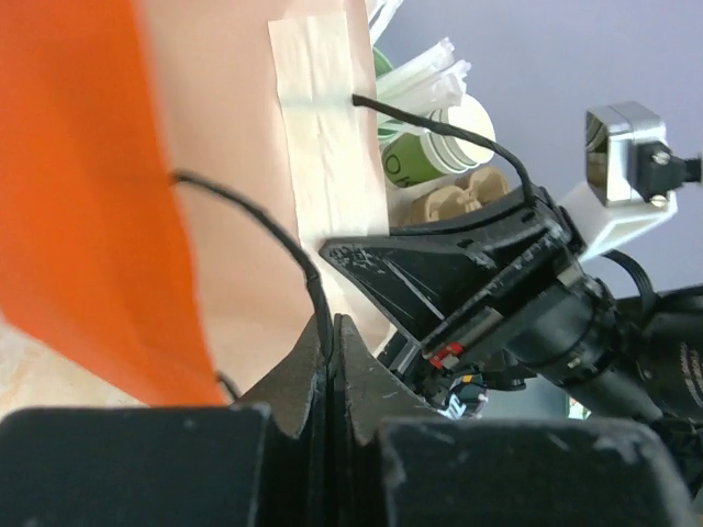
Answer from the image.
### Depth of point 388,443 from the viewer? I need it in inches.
1.5 inches

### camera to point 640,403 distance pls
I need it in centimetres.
26.4 centimetres

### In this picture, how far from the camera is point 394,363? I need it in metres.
0.626 metres

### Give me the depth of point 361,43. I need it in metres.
0.227 metres

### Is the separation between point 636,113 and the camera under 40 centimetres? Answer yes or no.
yes

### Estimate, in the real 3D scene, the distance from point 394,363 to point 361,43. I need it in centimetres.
46.7 centimetres

